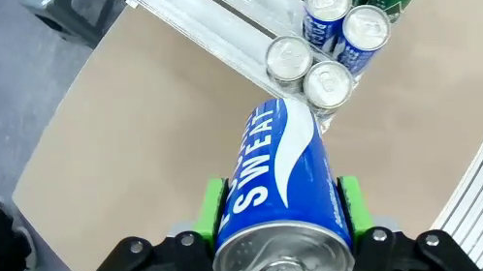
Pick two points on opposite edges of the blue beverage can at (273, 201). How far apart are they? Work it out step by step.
Physical span ≈ 4.1 cm
Opposite edges: (227, 198), (341, 206)
Span in pixels = sqrt((341 - 227)^2 + (206 - 198)^2) = 114 px
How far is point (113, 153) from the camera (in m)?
0.495
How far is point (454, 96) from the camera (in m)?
0.490
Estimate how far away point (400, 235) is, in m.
0.104
